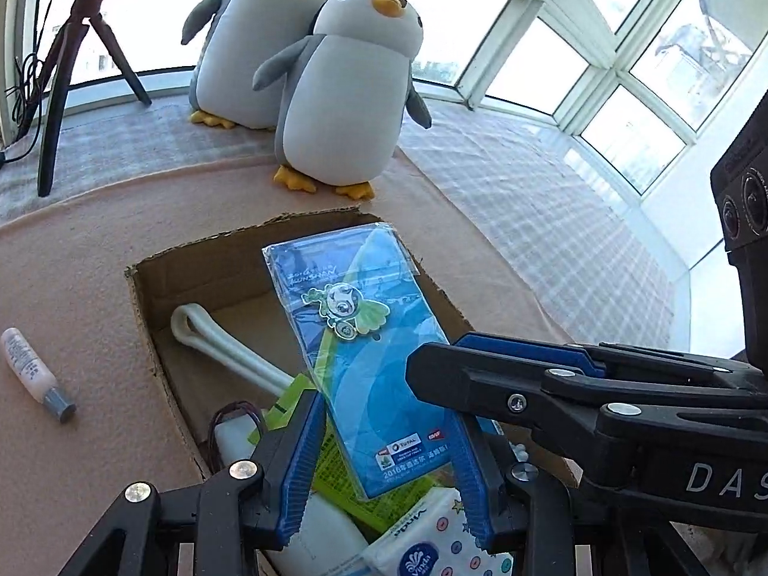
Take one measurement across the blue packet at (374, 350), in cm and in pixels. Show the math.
Actual size ≈ 4.9 cm
Endpoints: (312, 375), (438, 325)
Size in pixels = √((438 − 312)² + (375 − 325)²) = 136 px
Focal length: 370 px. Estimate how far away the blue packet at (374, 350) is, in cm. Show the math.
Distance = focal length × actual size ÷ size in pixels = 370 × 4.9 ÷ 136 = 13.3 cm
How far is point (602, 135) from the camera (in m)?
1.20
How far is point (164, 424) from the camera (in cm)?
17.6
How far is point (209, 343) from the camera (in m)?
0.19
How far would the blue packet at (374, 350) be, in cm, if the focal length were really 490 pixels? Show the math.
Distance = focal length × actual size ÷ size in pixels = 490 × 4.9 ÷ 136 = 17.7 cm
